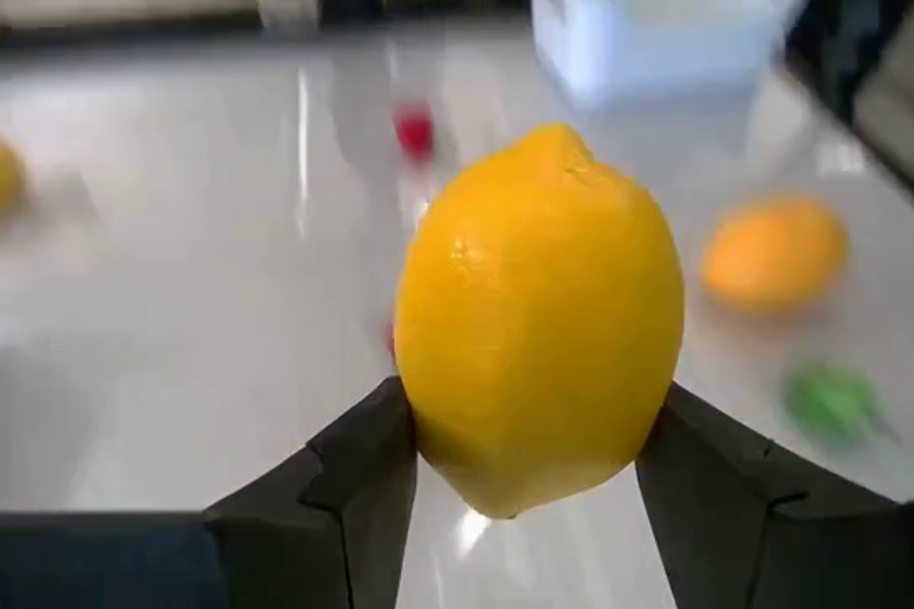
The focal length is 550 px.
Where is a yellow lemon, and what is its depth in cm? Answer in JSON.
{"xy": [537, 315], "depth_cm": 7.8}
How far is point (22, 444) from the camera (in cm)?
25.8
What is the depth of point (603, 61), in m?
0.403
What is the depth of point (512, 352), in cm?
7.9
